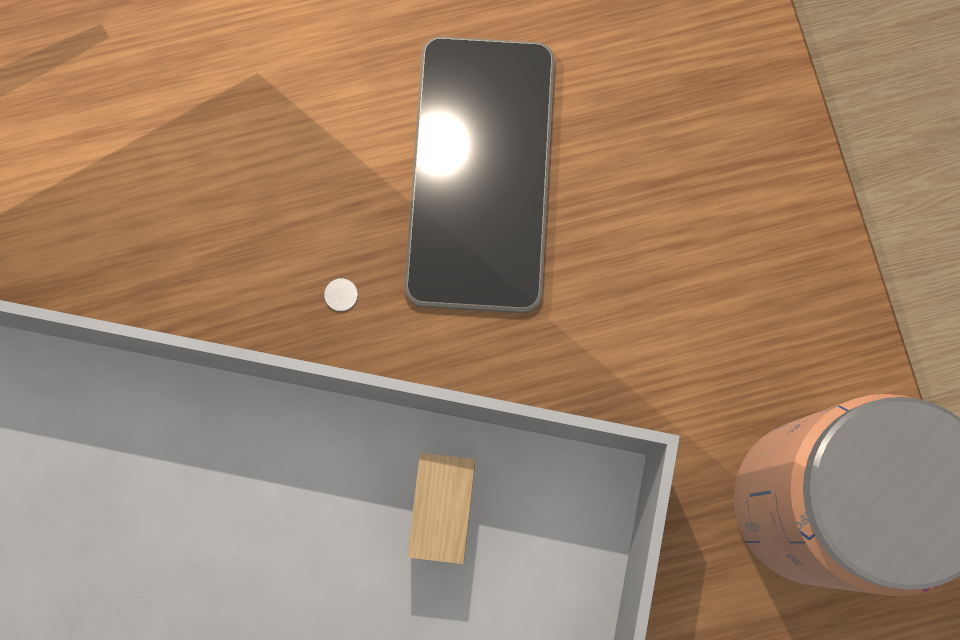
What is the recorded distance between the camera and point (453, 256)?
65.0cm

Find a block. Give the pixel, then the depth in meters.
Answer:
(441, 508), 0.597 meters

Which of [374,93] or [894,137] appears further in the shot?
[894,137]

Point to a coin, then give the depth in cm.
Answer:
(341, 294), 65.3 cm

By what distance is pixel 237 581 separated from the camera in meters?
0.62

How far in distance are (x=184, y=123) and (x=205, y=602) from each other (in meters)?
0.26

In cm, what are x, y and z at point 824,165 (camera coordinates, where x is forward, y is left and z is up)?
(66.8, -19.2, 8.6)

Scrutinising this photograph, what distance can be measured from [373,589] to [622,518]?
0.14 metres

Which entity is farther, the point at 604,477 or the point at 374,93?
the point at 374,93

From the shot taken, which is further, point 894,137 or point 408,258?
point 894,137

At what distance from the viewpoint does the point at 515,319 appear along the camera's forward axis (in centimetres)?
65.2

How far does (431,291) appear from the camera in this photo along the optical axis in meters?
0.65

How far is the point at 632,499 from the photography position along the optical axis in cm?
63.2

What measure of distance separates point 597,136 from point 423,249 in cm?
11.8

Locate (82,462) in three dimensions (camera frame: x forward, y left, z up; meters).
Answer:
(0.635, 0.210, -0.075)

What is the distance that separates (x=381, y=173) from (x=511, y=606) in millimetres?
245

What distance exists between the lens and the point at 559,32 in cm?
68.2

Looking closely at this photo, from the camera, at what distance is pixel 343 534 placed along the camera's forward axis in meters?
0.63

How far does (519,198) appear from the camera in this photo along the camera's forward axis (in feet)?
2.15
